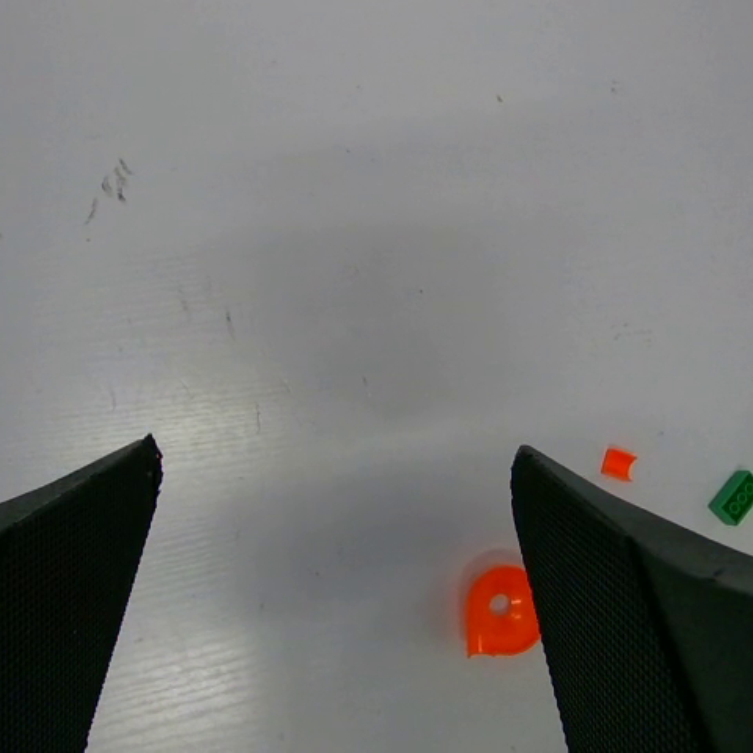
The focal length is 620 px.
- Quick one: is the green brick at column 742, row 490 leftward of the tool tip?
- no
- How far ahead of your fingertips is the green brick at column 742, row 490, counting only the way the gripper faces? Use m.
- approximately 0.107 metres
